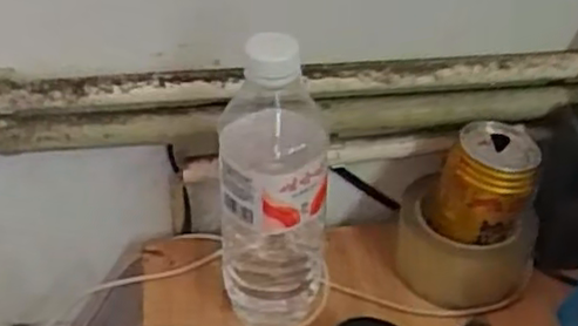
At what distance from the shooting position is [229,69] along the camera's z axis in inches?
22.87

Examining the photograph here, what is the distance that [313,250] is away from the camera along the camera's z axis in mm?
569

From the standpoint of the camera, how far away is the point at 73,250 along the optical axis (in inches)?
26.17

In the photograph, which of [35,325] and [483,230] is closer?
[483,230]

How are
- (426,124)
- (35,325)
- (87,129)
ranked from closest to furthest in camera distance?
(87,129) < (426,124) < (35,325)

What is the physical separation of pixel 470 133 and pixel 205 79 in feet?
0.639

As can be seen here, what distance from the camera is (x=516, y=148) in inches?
23.06

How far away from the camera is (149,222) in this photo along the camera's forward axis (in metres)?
0.658

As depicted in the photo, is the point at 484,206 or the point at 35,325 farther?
the point at 35,325

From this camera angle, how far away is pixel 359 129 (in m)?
0.620

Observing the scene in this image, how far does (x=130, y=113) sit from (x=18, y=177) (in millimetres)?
110

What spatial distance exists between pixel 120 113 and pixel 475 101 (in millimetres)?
263

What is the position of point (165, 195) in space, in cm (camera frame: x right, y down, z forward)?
(-9.6, 2.5, 64.1)

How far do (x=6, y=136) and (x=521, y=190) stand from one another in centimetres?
35.5

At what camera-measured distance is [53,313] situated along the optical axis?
0.710 m

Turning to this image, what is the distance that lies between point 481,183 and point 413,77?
0.305 ft

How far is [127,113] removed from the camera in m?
0.574

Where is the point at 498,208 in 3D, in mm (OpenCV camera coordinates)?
(147, 32, 566)

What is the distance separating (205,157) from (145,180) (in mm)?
51

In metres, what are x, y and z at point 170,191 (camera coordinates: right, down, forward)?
(-0.092, 0.022, 0.639)

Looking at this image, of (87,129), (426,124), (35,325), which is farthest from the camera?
(35,325)

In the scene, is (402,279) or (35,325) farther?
(35,325)

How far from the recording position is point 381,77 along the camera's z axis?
59.0cm
